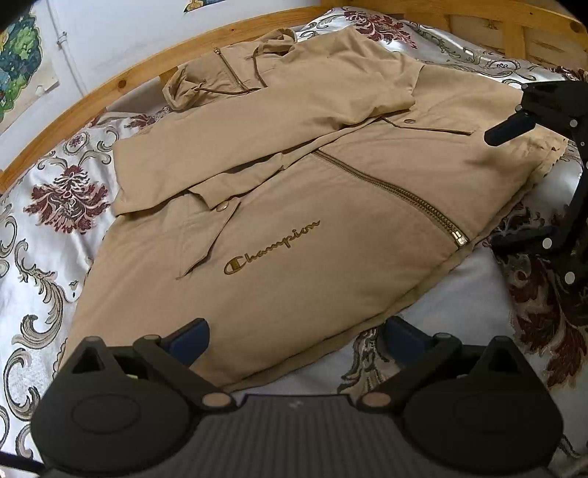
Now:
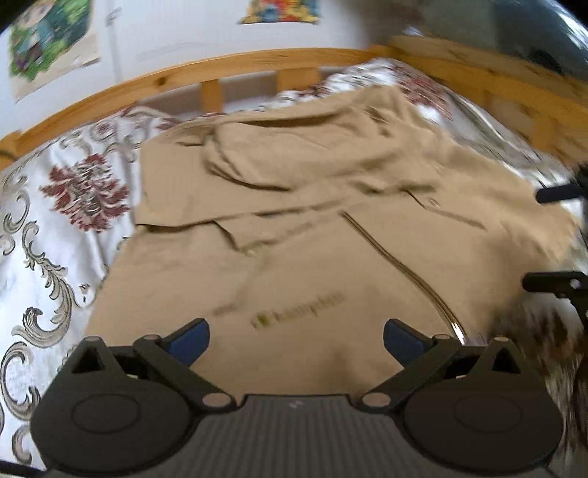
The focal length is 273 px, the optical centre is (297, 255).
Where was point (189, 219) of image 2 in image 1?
[162, 196]
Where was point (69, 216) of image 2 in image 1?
[53, 225]
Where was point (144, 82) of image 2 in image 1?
[106, 89]
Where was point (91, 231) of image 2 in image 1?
[74, 231]
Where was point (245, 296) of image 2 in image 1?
[218, 248]
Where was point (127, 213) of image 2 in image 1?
[108, 209]
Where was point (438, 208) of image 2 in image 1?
[416, 126]
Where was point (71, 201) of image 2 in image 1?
[53, 211]
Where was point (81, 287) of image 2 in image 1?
[70, 285]
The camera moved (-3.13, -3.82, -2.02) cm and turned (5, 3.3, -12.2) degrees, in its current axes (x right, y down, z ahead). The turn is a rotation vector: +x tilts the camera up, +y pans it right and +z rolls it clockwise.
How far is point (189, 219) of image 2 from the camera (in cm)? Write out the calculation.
Same point in image 1: (162, 196)
Lens distortion: too large to triangulate
Estimated depth ≈ 32.1 cm
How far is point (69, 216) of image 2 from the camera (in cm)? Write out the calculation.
Same point in image 1: (53, 225)
Lens distortion: too large to triangulate
Estimated depth ≈ 26.4 cm
